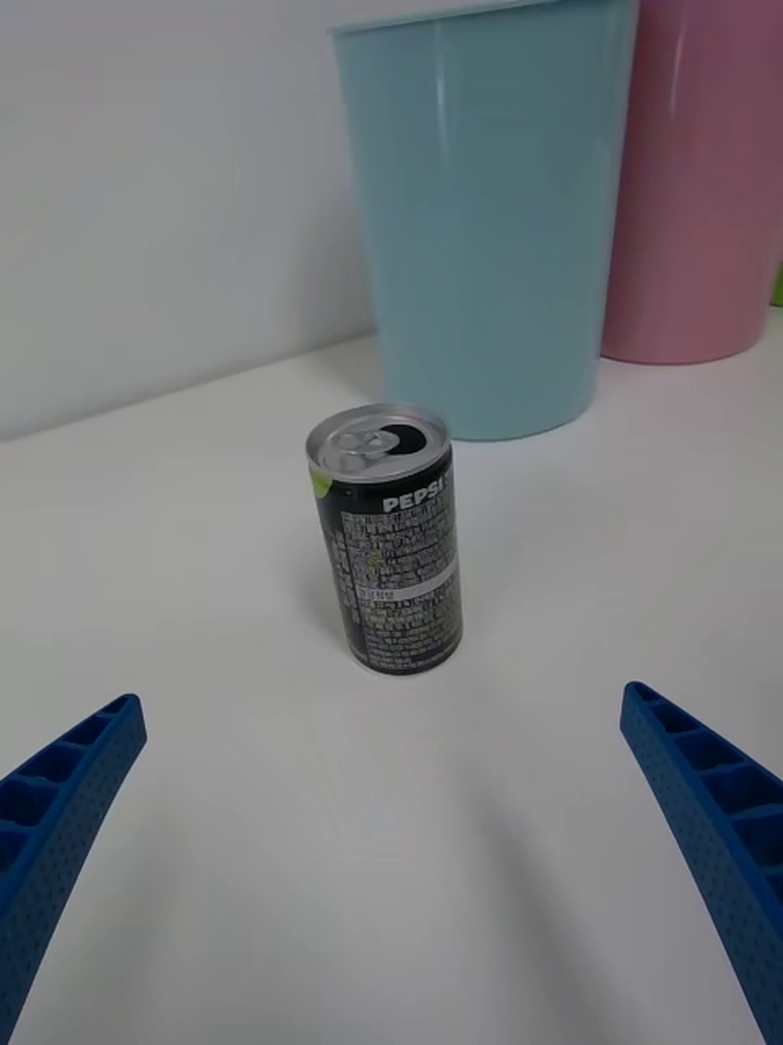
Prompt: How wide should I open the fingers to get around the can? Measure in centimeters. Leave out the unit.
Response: 4.9

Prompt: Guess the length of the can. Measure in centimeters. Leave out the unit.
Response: 11.1

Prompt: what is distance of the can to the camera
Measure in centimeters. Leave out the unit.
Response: 22.9

